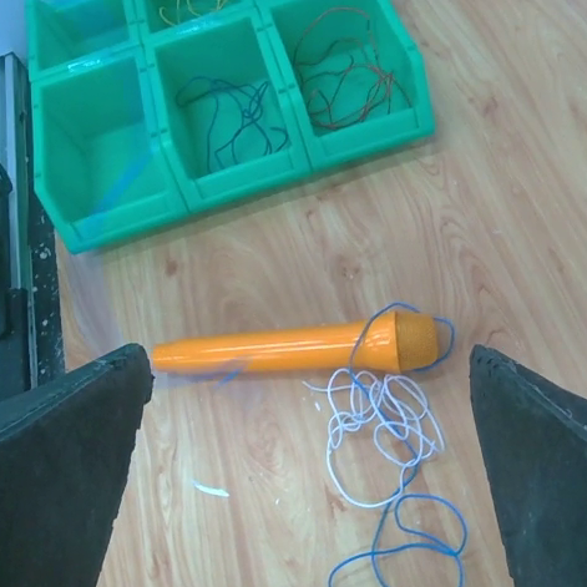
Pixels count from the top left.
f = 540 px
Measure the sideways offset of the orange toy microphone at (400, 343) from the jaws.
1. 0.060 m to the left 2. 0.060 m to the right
2
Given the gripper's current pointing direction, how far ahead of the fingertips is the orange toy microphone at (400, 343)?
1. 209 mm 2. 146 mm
2
